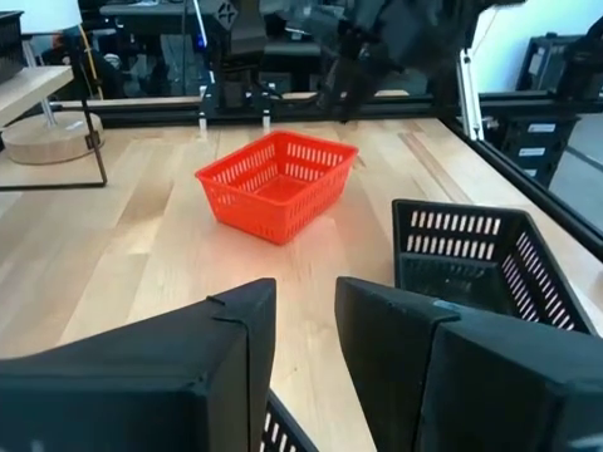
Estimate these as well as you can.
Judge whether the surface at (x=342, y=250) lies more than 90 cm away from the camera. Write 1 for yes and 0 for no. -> 0
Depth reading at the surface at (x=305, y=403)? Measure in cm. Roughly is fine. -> 26 cm, roughly.
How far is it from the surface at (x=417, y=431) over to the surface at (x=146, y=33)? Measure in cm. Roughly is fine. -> roughly 115 cm
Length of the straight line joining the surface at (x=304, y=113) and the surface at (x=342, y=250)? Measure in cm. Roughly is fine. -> That's roughly 36 cm.
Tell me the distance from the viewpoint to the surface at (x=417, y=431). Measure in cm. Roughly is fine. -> Depth: 7 cm.
